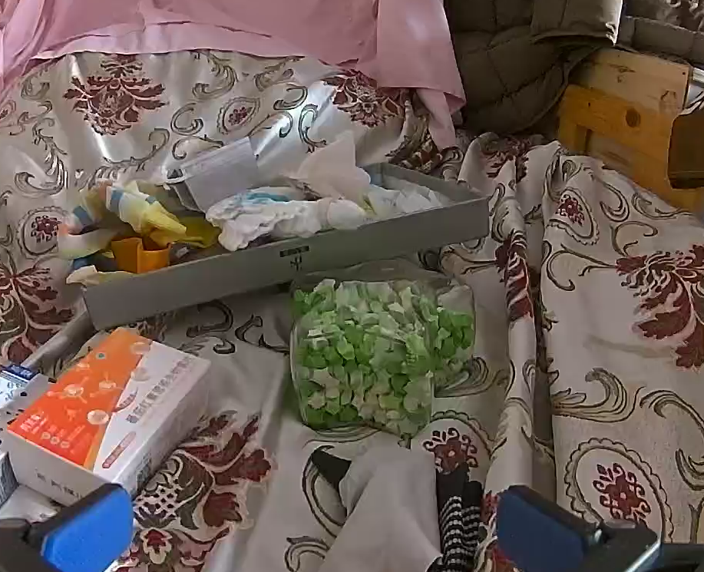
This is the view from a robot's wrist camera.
(1) At which pixel can you see the floral bedspread, and how far away, in inches? Write "null" for anything that's not in the picture.
Solution: column 654, row 372, 14.0 inches
(2) depth from camera for the grey tray at column 278, row 272
Reply in plain English. Write "null" for anything that's not in the picture.
Solution: 17.8 inches.
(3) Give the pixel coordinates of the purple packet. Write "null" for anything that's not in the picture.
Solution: null
(4) Can you tell how far point column 173, row 16 is from the camera? Reply in plain English.
Solution: Maybe 35.0 inches.
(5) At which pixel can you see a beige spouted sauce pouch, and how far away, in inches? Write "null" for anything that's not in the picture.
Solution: null
